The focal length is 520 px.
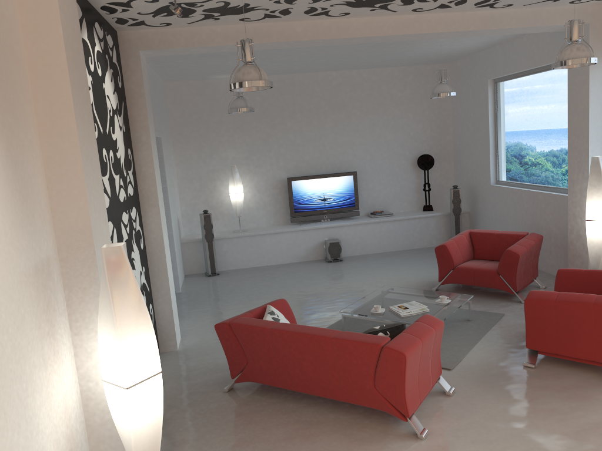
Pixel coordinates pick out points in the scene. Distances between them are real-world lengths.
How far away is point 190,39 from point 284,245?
4919 mm

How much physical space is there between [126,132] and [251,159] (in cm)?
477

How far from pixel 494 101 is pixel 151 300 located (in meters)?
6.59

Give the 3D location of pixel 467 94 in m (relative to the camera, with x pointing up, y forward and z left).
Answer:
(2.43, 9.69, -3.09)

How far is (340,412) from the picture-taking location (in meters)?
4.30

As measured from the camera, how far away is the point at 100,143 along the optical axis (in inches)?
164

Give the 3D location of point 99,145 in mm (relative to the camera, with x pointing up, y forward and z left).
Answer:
(632, 4103, 1589)

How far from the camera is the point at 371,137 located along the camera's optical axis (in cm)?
1026

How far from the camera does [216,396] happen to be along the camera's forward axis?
4.76 metres

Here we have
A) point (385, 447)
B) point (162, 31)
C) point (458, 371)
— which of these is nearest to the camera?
point (385, 447)

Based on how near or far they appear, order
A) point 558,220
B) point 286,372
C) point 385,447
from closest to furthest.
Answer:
point 385,447 < point 286,372 < point 558,220

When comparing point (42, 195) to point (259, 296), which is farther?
point (259, 296)

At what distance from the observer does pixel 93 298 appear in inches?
117

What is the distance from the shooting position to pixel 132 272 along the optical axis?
2709 millimetres

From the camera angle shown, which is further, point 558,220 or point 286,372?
point 558,220

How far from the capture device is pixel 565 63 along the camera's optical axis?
473 centimetres

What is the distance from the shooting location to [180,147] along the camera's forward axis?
977 cm

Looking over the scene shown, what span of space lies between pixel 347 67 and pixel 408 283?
425cm

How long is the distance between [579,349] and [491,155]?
5131 millimetres

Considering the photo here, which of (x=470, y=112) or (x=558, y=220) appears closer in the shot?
(x=558, y=220)

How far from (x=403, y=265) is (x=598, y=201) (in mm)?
3536

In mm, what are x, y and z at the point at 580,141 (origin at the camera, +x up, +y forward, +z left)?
(1040, 6424, -3445)

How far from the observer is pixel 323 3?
4960mm
